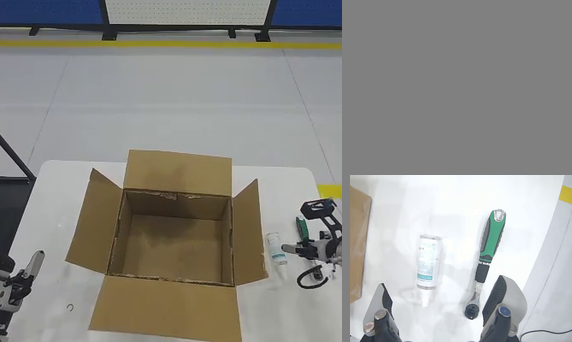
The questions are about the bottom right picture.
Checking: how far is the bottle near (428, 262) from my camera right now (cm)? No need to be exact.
19cm
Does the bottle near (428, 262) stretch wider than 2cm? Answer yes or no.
yes
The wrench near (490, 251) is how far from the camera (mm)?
188mm
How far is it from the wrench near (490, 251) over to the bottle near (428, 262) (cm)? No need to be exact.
11cm
